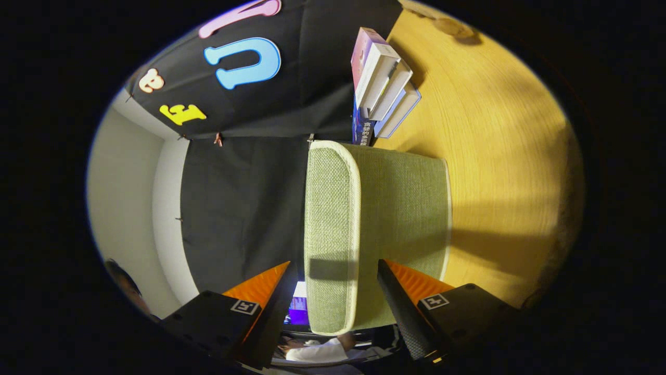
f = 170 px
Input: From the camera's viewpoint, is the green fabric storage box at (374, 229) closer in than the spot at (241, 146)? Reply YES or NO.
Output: YES
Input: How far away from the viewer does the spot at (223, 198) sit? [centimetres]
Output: I'd say 103.3 centimetres.
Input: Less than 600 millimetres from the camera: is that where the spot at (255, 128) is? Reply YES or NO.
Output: NO
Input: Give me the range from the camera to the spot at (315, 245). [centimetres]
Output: The camera is 15.1 centimetres from the spot at (315, 245).
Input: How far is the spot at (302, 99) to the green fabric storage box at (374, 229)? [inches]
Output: Looks like 33.9 inches.
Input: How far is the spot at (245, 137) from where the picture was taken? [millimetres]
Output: 1081 millimetres, roughly.
